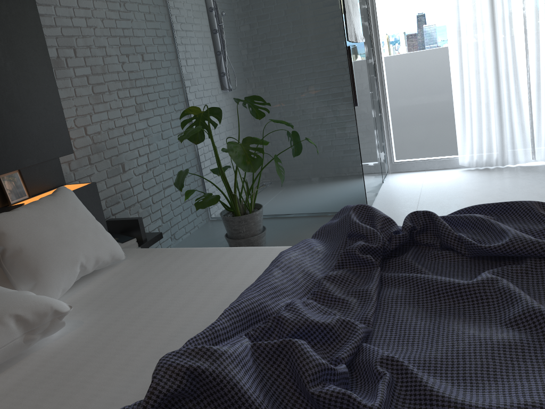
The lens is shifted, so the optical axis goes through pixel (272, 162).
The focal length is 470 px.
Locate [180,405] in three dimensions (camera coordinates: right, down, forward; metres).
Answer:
(-0.17, 0.45, 0.88)

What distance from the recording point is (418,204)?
364 centimetres

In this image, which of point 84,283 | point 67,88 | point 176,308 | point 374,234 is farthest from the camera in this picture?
point 67,88

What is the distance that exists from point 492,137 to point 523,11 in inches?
42.7

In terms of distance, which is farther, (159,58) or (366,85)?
(366,85)

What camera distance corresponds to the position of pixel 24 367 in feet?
4.71

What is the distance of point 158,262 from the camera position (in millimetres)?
2117

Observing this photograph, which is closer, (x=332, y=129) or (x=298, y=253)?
(x=298, y=253)

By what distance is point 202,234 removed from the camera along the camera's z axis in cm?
380

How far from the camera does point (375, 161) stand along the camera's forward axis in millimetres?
4102

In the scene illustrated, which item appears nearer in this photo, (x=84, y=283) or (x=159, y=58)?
(x=84, y=283)

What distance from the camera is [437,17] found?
4267mm

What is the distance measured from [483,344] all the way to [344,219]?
752mm

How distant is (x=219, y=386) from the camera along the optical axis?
34.7 inches

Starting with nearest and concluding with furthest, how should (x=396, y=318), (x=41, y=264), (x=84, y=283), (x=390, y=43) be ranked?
(x=396, y=318) < (x=41, y=264) < (x=84, y=283) < (x=390, y=43)

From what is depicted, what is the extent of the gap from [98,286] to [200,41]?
92.7 inches

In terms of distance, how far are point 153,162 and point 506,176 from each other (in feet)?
9.52

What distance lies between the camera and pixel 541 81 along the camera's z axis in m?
3.99

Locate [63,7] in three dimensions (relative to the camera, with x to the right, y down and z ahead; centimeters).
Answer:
(-124, -92, 279)

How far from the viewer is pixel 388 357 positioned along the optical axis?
1.01 meters

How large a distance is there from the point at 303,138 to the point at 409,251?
220 cm

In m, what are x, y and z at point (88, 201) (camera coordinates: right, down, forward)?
(-0.96, 0.20, 2.45)

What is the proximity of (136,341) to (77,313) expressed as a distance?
1.29 ft
